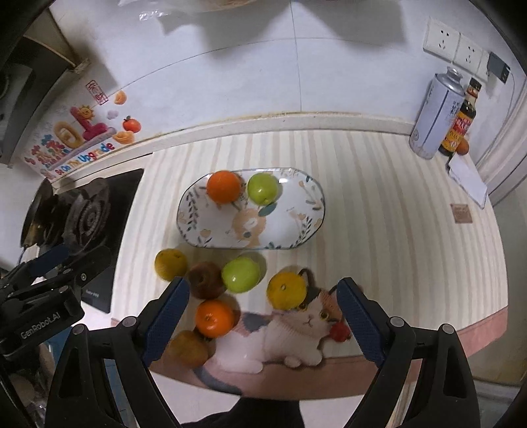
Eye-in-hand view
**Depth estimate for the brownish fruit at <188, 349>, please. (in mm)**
Maybe 251 mm.

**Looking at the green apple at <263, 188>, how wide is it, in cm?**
Somewhere near 6.1 cm.

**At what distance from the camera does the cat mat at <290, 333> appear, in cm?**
28.9 cm from the camera.

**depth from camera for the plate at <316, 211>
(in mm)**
About 342 mm from the camera.

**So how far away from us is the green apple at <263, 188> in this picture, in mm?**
The camera is 340 mm from the green apple at <263, 188>.

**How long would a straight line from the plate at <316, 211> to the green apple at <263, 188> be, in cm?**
They're about 10.0 cm apart.

